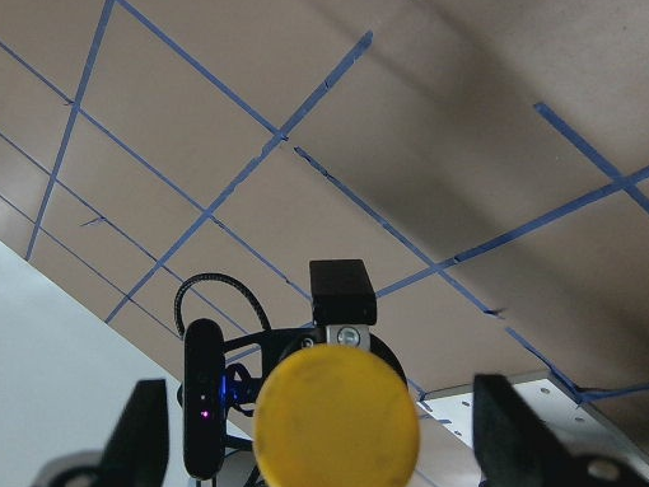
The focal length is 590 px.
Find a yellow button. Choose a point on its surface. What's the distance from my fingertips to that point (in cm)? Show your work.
Where the fingertips would meet: pixel (317, 400), depth ≈ 16.0 cm
Yellow button: pixel (335, 417), depth ≈ 15.1 cm
Ahead = object depth - fingertip depth = 15.1 - 16.0 = -0.9 cm
Right of the fingertips ≈ 0.4 cm
Down from the fingertips ≈ 0.1 cm
Total distance = √(ahead² + right² + down²) = √((-0.9)² + 0.4² + 0.1²) = 1.0 cm
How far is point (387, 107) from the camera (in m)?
0.562
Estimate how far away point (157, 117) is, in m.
0.749
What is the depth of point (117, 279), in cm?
117.9
